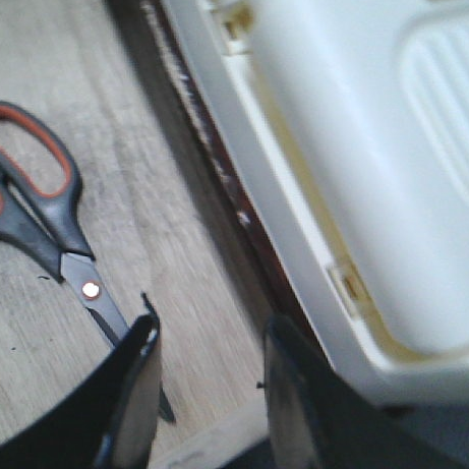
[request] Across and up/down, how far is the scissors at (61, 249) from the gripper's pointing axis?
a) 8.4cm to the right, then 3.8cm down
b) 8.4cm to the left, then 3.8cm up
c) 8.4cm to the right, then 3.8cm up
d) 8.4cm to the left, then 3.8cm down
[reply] d
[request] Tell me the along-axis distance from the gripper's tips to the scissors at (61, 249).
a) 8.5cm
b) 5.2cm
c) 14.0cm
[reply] c
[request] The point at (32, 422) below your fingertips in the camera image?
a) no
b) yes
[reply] b
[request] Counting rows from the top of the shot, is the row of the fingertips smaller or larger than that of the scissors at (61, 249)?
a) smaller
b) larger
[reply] b
